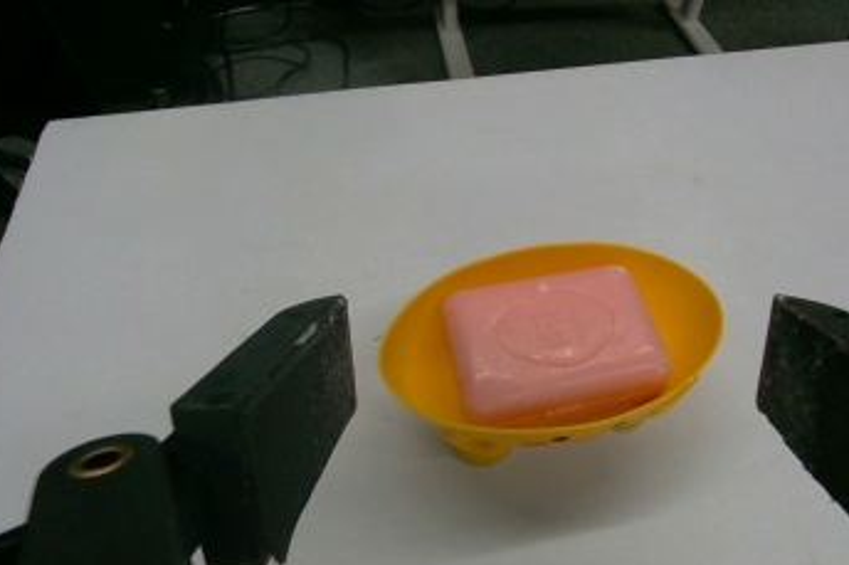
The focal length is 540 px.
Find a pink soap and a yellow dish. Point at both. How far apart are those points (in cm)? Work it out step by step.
Pink soap: pixel (561, 361), depth ≈ 18.7 cm
Yellow dish: pixel (415, 366), depth ≈ 19.7 cm
Difference in the image plane ≈ 5.3 cm
Depth difference = 19.7 - 18.7 = 1.0 cm
Total distance = sqrt(difference in the image plane^2 + depth difference^2) = sqrt(5.3^2 + 1.0^2) = 5.4 cm
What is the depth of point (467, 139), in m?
0.332
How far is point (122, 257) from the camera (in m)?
0.268
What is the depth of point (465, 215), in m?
0.296
